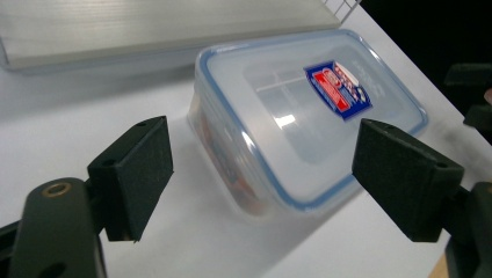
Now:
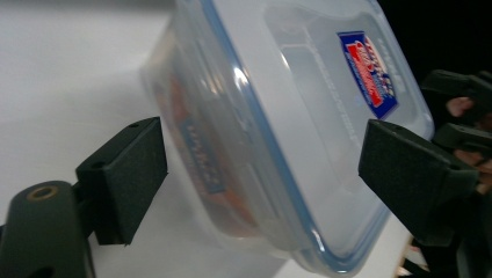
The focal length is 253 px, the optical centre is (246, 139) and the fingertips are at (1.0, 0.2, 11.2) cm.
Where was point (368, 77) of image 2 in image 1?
[334, 92]
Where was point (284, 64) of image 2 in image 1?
[259, 99]
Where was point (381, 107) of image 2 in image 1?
[348, 110]
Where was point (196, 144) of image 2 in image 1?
[219, 153]
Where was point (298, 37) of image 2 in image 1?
[269, 80]
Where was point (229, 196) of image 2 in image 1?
[240, 181]
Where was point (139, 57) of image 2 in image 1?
[186, 108]
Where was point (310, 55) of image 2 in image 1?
[279, 89]
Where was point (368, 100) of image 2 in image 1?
[333, 108]
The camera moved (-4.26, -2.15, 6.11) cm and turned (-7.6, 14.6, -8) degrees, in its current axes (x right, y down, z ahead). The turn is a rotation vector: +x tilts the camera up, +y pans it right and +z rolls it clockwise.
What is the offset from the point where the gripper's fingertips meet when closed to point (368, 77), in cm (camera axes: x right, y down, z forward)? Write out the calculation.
In image 1: (334, 92)
Lens distortion: small
Corrected for the turn = (334, 92) rotated by (7.6, -14.6, 8) degrees = (276, 68)
Parallax in x = 276 - 368 = -92 px
Pixels from centre = 276 - 246 = 30 px
Depth = (focal length * move right - pixels from centre * move ahead) / parallax = (253 * (-4.26) - 30 * 6.11) / (-92) = (-1077.78 - 183.3) / (-92) = -1261.08 / (-92) = 13.7 cm
Right of the camera = (x - centre x) * depth / focal length = (368 - 246) * 13.7 / 253 = 6.6 cm
Down from the camera = (y - centre y) * depth / focal length = (77 - 139) * 13.7 / 253 = -3.4 cm
From the fingertips = (right, down, depth) - fingertips = (6.6, -3.4, 13.7) - (1.0, 0.2, 11.2) = (5.6, -3.6, 2.5) cm
Would the fingertips close on that exact spot? no
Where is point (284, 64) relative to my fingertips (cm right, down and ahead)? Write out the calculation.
In image 1: (259, 99)
Lens distortion: small
Corrected for the turn = (259, 99) rotated by (7.6, -14.6, 8) degrees = (202, 60)
Parallax in x = 202 - 284 = -82 px
Pixels from centre = 202 - 246 = -44 px
Depth = (focal length * move right - pixels from centre * move ahead) / parallax = (253 * (-4.26) - (-44) * 6.11) / (-82) = (-1077.78 - (-268.84)) / (-82) = -808.94 / (-82) = 9.9 cm
Right of the camera = (x - centre x) * depth / focal length = (284 - 246) * 9.9 / 253 = 1.5 cm
Down from the camera = (y - centre y) * depth / focal length = (64 - 139) * 9.9 / 253 = -2.9 cm
From the fingertips = (right, down, depth) - fingertips = (1.5, -2.9, 9.9) - (1.0, 0.2, 11.2) = (0.5, -3.1, -1.3) cm
Would the fingertips close on that exact spot? no
